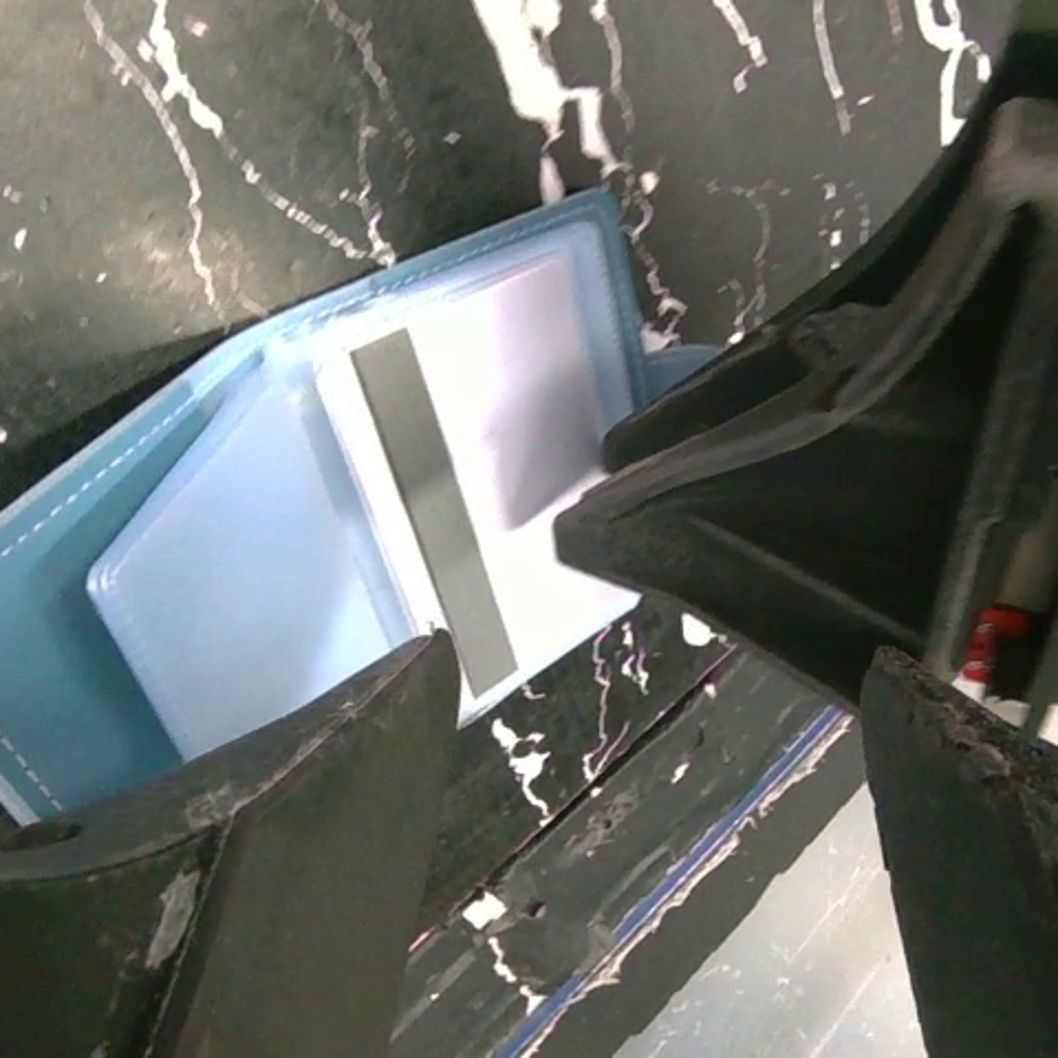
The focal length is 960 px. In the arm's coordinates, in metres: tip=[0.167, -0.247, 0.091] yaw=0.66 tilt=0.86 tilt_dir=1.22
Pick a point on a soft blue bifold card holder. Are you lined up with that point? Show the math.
Soft blue bifold card holder: pixel (296, 519)
Going straight down, the gripper lands at: (425, 522)
Error right in the image ≈ -0.025 m
Error up in the image ≈ 0.010 m
Image right, in the arm's axes = (cos(yaw), sin(yaw)) = (cos(0.66), sin(0.66)) = (0.790, 0.613)
Image up, in the arm's axes = (-sin(yaw), cos(yaw)) = (-0.613, 0.790)
Move = error right · image right + error up · image up = -0.025 · (0.790, 0.613) + 0.010 · (-0.613, 0.790) = (-0.026, -0.007) m
Target = tip + move = (0.167, -0.247) + (-0.026, -0.007) = (0.141, -0.254) m
Distance to move = √((-0.026)² + (-0.007)²) = 0.027 m
Lined up (within 0.02 m)? 0.027 ≥ 0.02, so no
